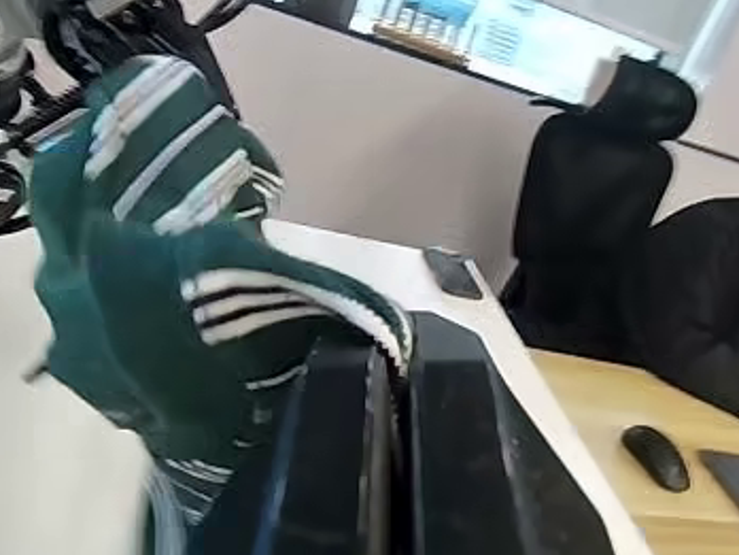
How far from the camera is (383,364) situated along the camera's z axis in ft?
0.25

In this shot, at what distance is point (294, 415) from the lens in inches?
2.64

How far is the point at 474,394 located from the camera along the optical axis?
0.07m

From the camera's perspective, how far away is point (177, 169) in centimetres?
10.7

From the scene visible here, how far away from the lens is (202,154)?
4.31 inches

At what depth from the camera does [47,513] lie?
49.3cm

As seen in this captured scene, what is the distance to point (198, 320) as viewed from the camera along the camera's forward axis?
0.311ft

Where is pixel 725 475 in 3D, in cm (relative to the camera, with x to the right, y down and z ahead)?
(46.9, 26.1, 82.8)

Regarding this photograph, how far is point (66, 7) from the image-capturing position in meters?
0.32

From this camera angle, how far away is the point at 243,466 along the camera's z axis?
0.211ft

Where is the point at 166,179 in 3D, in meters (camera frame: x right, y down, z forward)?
(-0.033, -0.016, 0.106)
